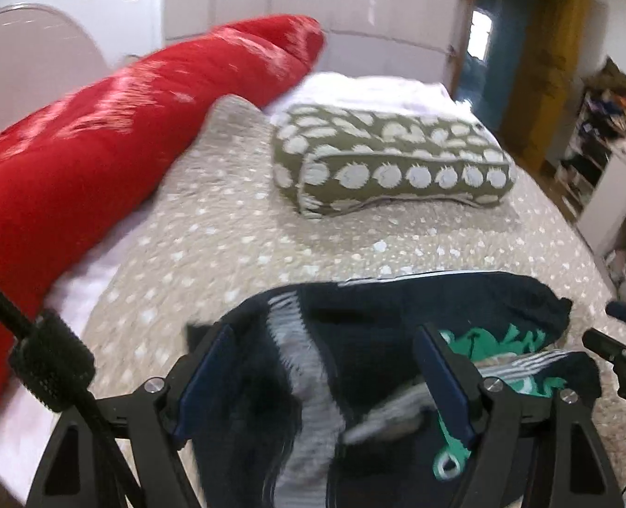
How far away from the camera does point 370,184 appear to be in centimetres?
35.5

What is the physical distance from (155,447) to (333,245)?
0.320 m

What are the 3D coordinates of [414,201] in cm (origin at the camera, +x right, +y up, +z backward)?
(16.3, 8.5, -43.4)

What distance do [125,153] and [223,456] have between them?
1.204 feet

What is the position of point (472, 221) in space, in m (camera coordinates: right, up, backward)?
(0.255, 0.052, -0.406)

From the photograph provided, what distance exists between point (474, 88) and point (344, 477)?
3.418 m

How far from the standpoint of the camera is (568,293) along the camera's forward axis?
298 mm

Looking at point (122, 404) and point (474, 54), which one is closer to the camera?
point (122, 404)

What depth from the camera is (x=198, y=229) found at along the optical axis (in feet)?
1.212

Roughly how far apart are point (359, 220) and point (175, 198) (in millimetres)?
277

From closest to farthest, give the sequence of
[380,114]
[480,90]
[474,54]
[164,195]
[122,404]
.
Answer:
[122,404]
[164,195]
[380,114]
[474,54]
[480,90]

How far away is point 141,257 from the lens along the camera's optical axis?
1.019 feet

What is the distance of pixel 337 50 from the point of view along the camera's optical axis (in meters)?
1.604

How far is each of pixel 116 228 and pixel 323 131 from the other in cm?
33.8

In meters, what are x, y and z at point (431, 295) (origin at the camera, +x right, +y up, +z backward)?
(0.128, -0.046, -0.290)

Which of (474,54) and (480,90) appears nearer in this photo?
(474,54)

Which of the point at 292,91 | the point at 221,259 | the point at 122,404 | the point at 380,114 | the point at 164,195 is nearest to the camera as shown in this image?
the point at 122,404

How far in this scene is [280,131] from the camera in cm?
40.2

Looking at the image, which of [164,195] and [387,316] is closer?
[387,316]

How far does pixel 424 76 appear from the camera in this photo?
1.655 m

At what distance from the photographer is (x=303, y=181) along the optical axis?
13.96 inches

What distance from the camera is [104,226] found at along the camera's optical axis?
0.313 metres

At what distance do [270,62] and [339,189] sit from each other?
1.774 feet
